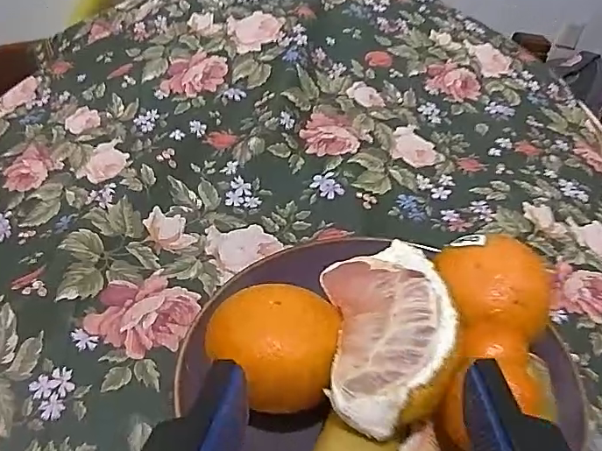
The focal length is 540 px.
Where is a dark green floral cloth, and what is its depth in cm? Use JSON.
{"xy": [203, 128], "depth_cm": 38.6}
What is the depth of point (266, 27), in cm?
49.0
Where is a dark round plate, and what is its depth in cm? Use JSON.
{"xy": [276, 447], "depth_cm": 21.9}
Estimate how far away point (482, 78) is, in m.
0.535
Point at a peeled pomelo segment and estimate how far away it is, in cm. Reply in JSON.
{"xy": [398, 337], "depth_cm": 20.5}
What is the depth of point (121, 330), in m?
0.254
